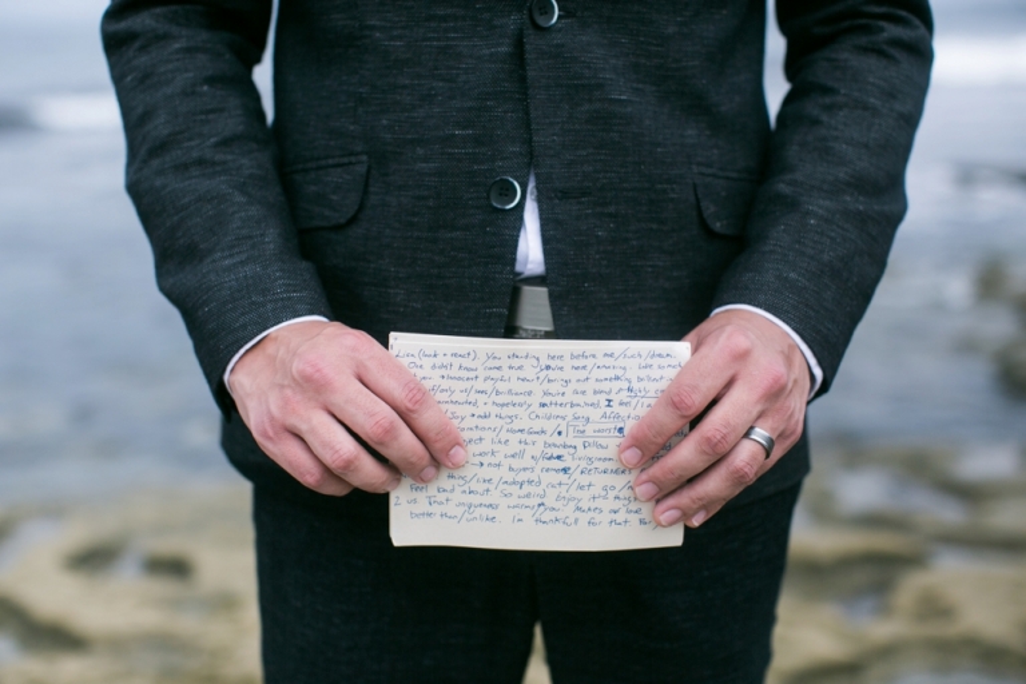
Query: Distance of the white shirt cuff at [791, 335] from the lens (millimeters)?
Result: 922 mm.
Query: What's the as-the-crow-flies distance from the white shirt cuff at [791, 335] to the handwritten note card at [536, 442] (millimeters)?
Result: 183 mm.
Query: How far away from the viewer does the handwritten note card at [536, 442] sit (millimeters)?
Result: 906 mm.
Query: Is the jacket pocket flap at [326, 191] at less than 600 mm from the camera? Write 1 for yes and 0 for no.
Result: 0
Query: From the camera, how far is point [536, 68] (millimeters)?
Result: 943 mm.
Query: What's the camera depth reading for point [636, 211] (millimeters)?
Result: 971 mm.
